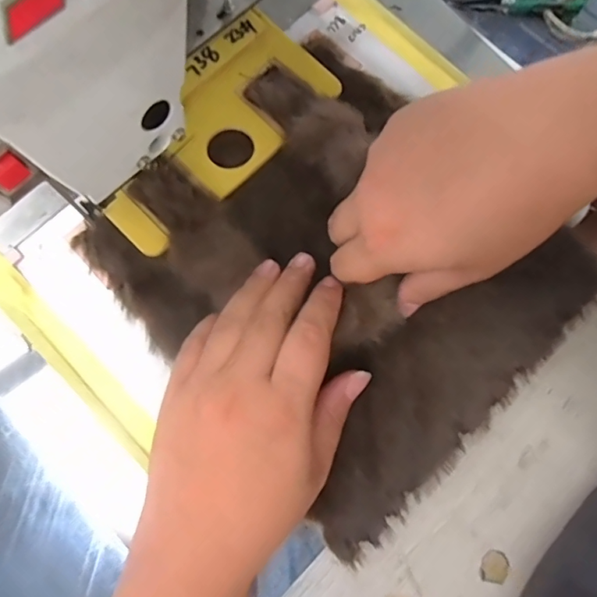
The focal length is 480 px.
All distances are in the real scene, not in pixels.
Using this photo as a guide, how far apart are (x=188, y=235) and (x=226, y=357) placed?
3.74 inches

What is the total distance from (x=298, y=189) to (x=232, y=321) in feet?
0.38

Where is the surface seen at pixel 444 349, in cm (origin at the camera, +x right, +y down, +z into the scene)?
(9.2, 3.2, 30.4)

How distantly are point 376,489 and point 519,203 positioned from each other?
183 mm

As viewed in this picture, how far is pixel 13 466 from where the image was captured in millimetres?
298

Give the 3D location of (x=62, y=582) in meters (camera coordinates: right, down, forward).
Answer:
(-0.142, 0.170, 0.288)

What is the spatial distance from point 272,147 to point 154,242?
10.3 cm

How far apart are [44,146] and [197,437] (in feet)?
0.48

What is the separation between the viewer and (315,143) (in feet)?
1.02

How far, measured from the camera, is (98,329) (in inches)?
12.23

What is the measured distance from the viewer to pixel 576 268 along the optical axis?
0.32m

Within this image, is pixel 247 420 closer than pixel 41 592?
Yes

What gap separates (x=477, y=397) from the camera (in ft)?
0.99

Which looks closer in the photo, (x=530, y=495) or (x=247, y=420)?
(x=247, y=420)

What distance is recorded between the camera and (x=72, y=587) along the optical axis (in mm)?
289

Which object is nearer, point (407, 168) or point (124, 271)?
point (407, 168)

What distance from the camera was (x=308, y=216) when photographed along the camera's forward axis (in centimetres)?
31.7

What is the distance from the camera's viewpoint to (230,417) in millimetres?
233

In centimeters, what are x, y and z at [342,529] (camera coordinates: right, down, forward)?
(2.6, 13.5, 28.3)

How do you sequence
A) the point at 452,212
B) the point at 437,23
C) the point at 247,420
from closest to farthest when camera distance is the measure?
the point at 452,212
the point at 247,420
the point at 437,23

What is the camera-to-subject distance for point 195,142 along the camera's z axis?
0.32 meters

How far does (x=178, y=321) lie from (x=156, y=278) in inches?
1.26

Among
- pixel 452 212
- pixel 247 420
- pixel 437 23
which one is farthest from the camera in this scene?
pixel 437 23
